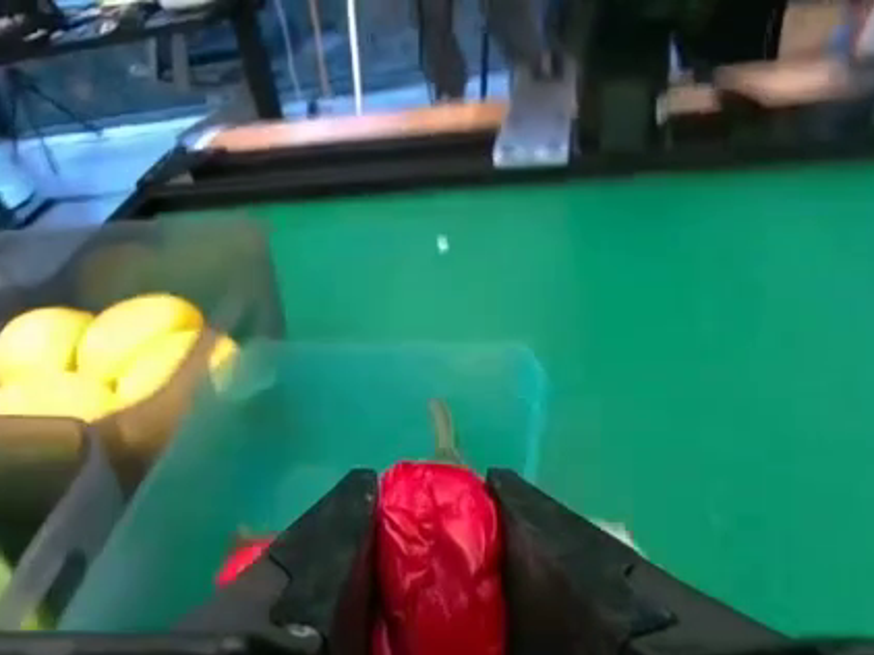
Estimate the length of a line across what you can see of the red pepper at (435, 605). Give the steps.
Physical size ~ 1.6 cm
Opposite edges: (379, 602), (503, 609)
Size in the image = sqrt((503 - 379)**2 + (609 - 602)**2) = 124 px
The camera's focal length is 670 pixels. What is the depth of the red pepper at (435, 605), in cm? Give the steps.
Depth = focal length * physical size / size in the image = 670 * 1.6 / 124 = 8.6 cm
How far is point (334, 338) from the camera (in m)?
0.376
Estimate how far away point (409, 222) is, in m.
0.454
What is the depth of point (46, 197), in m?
3.011
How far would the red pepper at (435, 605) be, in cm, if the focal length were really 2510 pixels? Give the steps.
Depth = focal length * physical size / size in the image = 2510 * 1.6 / 124 = 32.4 cm
